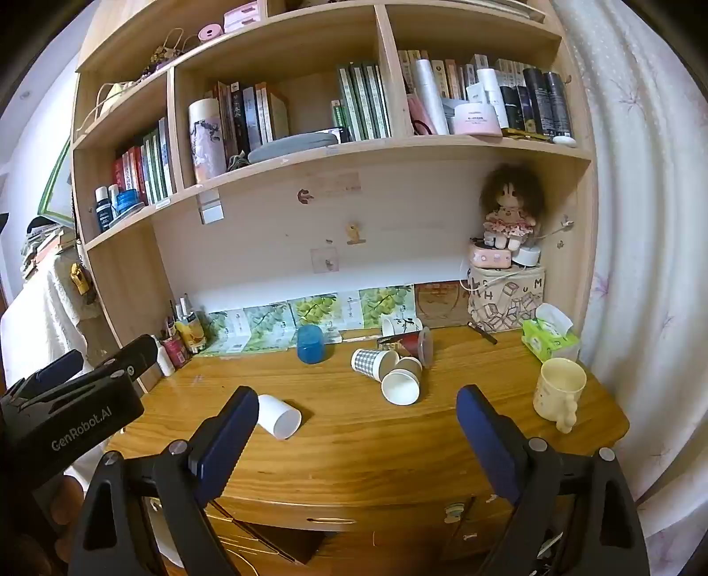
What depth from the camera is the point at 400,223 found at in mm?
685

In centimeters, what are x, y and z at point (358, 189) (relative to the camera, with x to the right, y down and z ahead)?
(0.1, -31.3, 64.9)

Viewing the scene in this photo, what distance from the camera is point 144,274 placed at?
64.4 centimetres

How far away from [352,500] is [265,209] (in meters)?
0.694

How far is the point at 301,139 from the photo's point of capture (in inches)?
14.99

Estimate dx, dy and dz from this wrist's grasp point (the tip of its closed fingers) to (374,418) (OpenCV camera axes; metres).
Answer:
(0.029, 0.157, 0.347)

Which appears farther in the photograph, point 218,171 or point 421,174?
point 421,174

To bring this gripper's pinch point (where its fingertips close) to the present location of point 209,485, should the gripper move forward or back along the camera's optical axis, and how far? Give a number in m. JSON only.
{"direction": "back", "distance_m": 0.066}

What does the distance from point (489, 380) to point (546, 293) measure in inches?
12.13

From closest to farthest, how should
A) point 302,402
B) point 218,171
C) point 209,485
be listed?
1. point 209,485
2. point 218,171
3. point 302,402

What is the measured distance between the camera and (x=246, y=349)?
2.497 ft

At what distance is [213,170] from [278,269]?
15.16 inches

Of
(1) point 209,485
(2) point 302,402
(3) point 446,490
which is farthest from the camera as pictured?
(2) point 302,402

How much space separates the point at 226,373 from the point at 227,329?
0.729 ft

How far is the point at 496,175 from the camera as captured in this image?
58.6cm

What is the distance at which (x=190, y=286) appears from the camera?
2.536ft

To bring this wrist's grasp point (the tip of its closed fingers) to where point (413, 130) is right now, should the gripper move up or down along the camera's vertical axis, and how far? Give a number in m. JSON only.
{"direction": "up", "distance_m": 0.315}

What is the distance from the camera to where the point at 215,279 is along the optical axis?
2.504 feet

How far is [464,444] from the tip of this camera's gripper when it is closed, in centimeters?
35.6

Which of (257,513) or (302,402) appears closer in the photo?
(257,513)

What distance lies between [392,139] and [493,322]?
50.5 centimetres

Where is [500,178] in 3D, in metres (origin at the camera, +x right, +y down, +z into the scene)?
(0.363, -0.341, 0.569)

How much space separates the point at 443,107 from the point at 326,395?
0.605 m

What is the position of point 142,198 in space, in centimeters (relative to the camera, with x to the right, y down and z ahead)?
(-56.6, -29.9, 50.2)

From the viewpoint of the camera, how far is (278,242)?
714mm

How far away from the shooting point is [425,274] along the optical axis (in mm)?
743

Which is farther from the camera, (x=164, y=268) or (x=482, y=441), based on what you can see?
(x=164, y=268)
